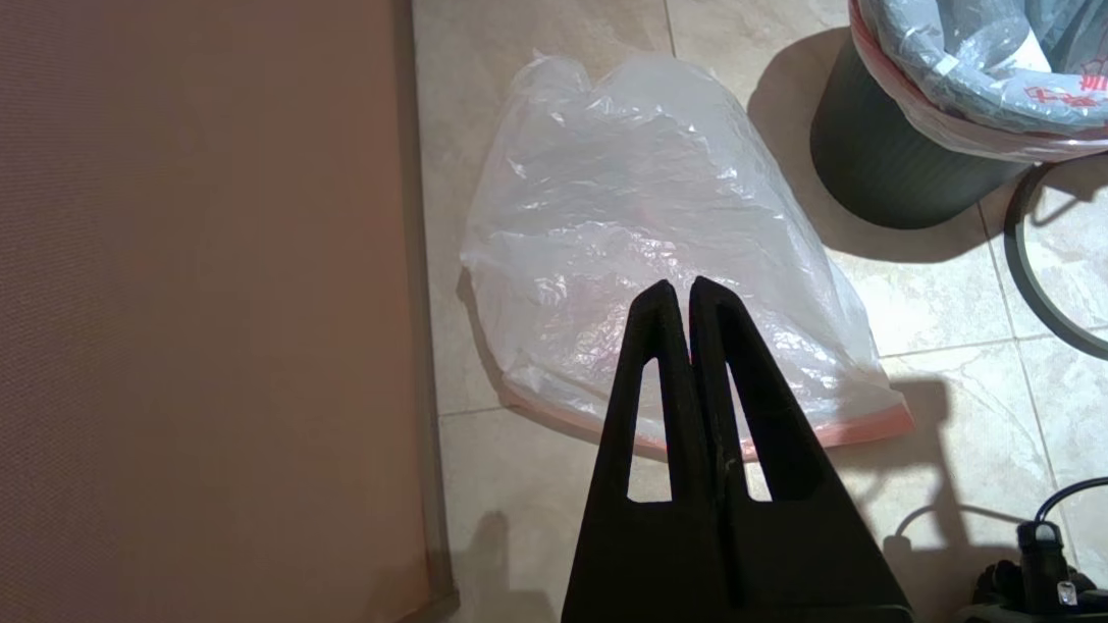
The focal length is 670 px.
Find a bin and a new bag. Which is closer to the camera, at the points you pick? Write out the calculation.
Bin: pixel (879, 171), depth ≈ 62.6 cm
New bag: pixel (634, 212), depth ≈ 56.1 cm
Comparison: 56.1 < 62.6
Closer to the camera: new bag
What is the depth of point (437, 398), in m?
0.669
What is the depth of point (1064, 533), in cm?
64.7
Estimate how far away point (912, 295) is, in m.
0.704
